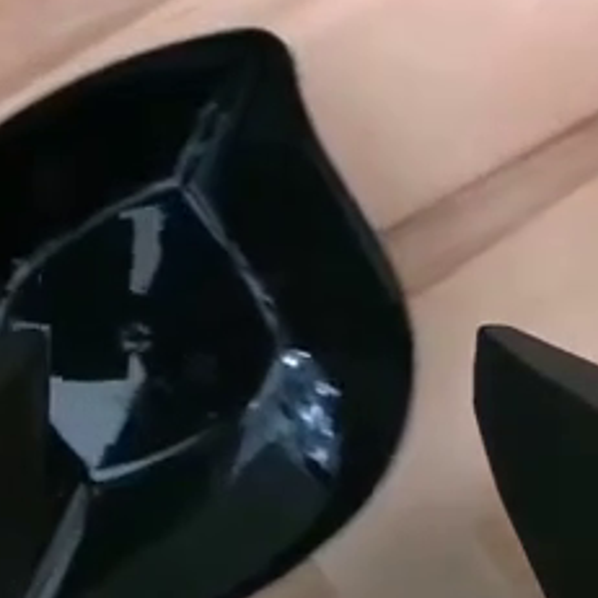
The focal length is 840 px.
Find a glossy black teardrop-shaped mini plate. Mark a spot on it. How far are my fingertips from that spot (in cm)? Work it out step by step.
Where the fingertips would meet: at (270, 372), depth: about 11.0 cm
Glossy black teardrop-shaped mini plate: at (143, 229), depth: about 14.7 cm
Forward = object depth - fingertip depth = 14.7 - 11.0 = 3.7 cm
Right of the fingertips: about -1.9 cm
Down from the fingertips: about -1.9 cm
Straight-line distance = sqrt(forward^2 + right^2 + down^2) = sqrt(3.7^2 + (-1.9)^2 + (-1.9)^2) = 4.6 cm
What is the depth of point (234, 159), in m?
0.141
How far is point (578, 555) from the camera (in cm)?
8.3
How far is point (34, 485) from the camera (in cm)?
9.8
